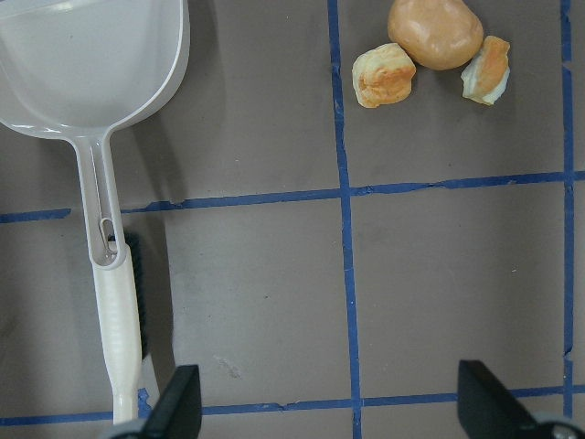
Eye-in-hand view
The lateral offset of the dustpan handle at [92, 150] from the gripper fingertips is 20 centimetres to the left.
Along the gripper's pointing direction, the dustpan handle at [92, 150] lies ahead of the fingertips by 25 centimetres.
